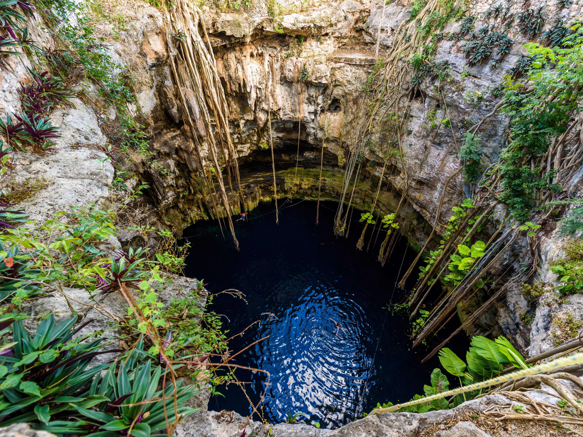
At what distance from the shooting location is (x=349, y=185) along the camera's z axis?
8846mm

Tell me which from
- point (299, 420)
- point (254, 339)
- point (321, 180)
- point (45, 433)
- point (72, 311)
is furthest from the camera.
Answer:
point (321, 180)

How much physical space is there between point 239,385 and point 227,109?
21.4ft

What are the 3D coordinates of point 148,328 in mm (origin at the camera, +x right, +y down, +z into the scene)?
(-802, 622, 1440)

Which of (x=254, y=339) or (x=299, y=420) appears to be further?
(x=254, y=339)

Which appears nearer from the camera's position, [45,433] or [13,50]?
[45,433]

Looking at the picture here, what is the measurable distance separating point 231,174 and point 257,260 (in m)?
3.55

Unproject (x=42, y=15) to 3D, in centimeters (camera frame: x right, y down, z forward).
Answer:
(-396, -323, 412)

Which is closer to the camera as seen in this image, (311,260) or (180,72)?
(180,72)

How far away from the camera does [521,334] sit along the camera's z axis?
12.0 feet

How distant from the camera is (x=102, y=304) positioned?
7.32 ft

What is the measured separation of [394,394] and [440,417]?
3408mm

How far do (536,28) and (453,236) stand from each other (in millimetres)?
3738

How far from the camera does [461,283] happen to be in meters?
4.38

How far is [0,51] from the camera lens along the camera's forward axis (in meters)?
3.26

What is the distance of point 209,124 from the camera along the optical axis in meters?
5.71

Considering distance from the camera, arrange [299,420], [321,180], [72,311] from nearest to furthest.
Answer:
1. [72,311]
2. [299,420]
3. [321,180]

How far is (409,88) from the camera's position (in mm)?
6239

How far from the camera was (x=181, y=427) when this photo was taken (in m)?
1.89

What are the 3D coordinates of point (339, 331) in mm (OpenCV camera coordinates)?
(1094, 2570, 5696)

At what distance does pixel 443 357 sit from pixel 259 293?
4.23 metres

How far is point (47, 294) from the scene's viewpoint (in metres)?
2.05

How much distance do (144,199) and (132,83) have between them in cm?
273
